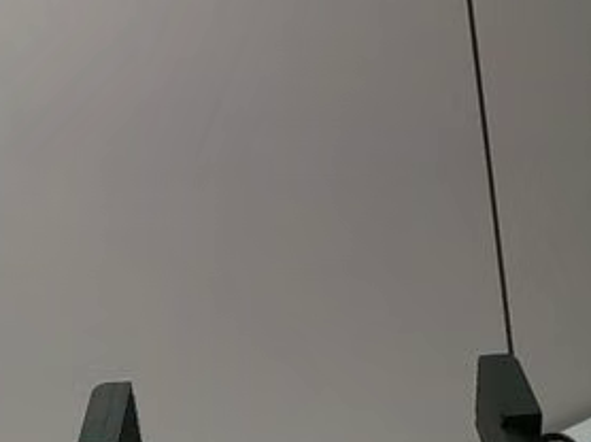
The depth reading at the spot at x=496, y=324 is 66 cm.
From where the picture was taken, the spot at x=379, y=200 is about 59 cm away.
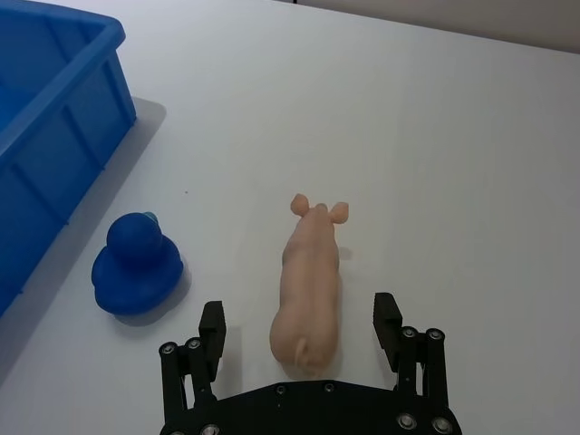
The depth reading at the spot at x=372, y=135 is 30 cm.
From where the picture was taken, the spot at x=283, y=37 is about 37 cm away.
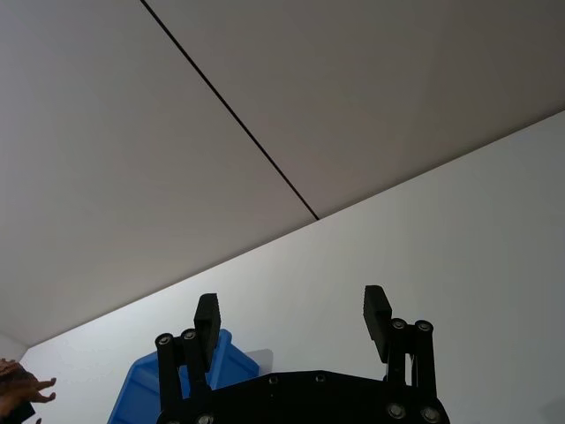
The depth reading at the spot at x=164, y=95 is 48 cm.
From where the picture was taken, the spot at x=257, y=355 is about 45 cm away.
